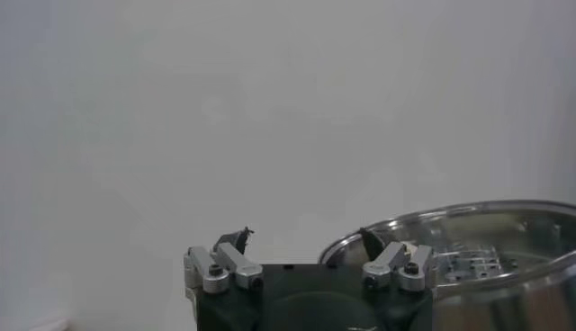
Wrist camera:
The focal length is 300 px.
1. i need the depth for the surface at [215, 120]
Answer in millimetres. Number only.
697
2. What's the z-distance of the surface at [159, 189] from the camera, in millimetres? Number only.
693
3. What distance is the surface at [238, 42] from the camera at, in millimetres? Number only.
700
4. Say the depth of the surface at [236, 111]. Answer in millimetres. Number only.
699
